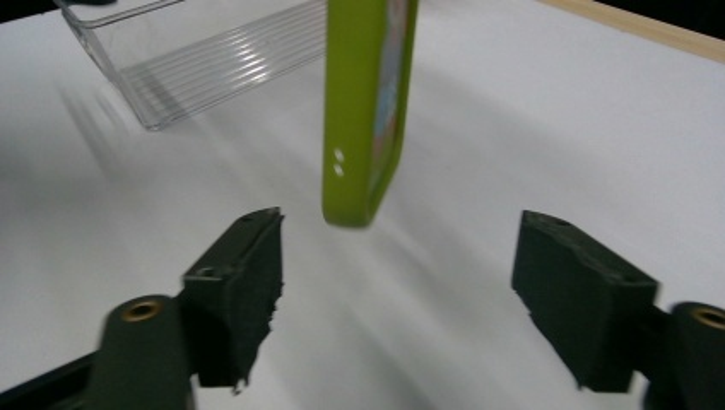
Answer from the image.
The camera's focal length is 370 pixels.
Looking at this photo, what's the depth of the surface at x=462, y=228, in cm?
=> 19.6 centimeters
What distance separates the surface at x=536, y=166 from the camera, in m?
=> 0.222 meters
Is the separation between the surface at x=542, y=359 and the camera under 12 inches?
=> yes
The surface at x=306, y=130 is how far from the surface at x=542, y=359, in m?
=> 0.187 meters
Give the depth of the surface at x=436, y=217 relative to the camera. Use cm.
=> 20.0 centimeters
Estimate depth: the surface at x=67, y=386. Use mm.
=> 60 millimeters
